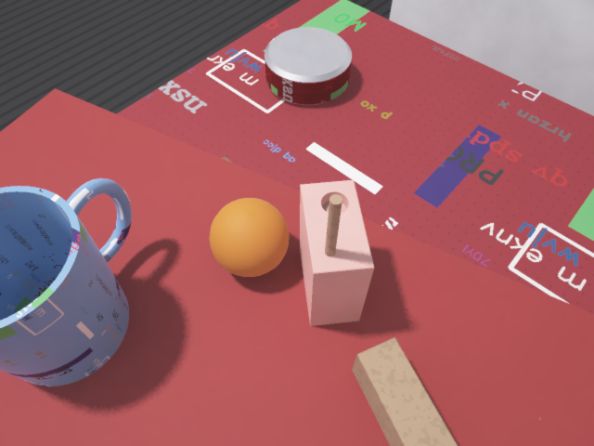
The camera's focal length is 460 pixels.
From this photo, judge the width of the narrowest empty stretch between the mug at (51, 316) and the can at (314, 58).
18.9 centimeters.
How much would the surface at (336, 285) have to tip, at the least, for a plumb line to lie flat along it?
0 degrees.
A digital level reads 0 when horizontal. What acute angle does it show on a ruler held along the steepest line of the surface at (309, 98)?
90 degrees.
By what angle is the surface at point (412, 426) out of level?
0 degrees.
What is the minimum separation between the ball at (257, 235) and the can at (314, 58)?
14.4 centimeters.
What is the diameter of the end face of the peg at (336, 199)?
0.6 centimeters.
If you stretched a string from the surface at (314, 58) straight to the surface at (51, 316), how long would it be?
32.0 centimeters.
